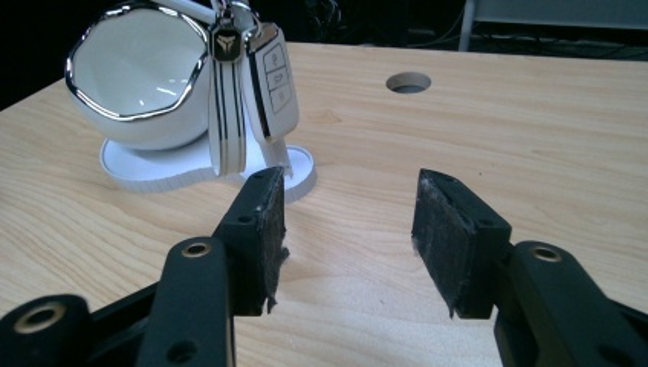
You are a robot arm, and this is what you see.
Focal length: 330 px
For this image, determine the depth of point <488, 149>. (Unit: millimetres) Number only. 280
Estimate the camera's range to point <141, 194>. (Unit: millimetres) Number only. 303
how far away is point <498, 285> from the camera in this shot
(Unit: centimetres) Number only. 7.3
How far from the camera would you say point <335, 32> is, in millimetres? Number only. 1775
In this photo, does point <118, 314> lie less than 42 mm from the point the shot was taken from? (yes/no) No.
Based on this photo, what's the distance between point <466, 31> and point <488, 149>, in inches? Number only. 54.0
